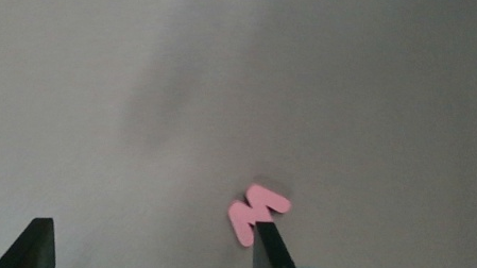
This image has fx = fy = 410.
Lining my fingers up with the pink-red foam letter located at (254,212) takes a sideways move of 0.05 metres right.
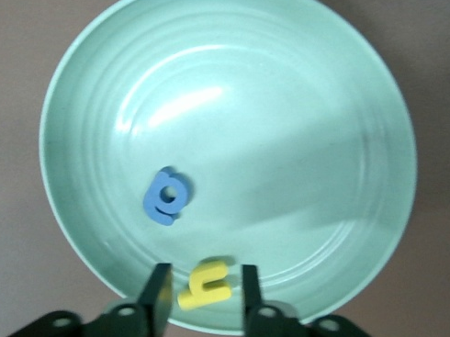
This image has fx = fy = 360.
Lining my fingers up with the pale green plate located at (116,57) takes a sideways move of 0.05 metres left.
